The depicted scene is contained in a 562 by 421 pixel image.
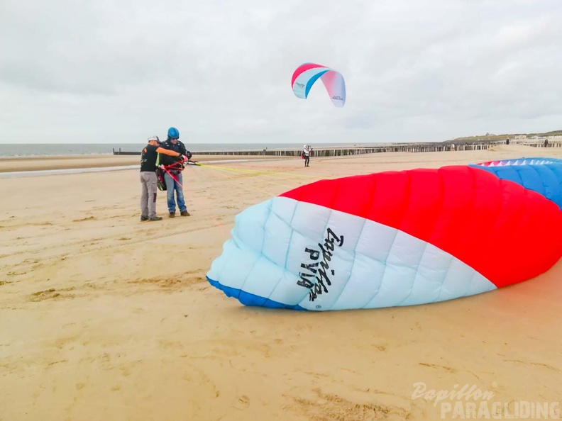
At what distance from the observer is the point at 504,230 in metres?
2.91

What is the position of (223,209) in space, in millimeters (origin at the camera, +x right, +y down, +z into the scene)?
(-1265, -23, 7152)

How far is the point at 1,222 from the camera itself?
6.53 meters

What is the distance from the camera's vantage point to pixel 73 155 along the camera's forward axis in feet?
135

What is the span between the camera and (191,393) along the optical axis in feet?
6.21

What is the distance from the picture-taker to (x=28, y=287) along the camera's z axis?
11.3 feet

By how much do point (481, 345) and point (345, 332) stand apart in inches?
36.1

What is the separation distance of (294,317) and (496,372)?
1.37 meters

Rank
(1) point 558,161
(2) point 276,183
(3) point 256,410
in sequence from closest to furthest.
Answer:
1. (3) point 256,410
2. (1) point 558,161
3. (2) point 276,183

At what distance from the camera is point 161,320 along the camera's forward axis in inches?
106

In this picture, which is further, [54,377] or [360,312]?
[360,312]

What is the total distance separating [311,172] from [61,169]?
16036 mm

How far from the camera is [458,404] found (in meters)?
1.77

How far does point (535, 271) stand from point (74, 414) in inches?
152

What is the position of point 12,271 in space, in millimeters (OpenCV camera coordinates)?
(-3204, 732, 3900)

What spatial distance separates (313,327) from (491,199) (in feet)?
6.45

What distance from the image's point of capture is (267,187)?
33.3 feet

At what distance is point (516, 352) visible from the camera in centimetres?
215

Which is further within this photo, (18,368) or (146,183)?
(146,183)

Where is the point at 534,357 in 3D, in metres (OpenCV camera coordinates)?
(1.63, 0.94, 2.10)

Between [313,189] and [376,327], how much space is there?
1.20 metres

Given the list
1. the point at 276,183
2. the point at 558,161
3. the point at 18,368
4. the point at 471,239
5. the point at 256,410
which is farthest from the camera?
the point at 276,183
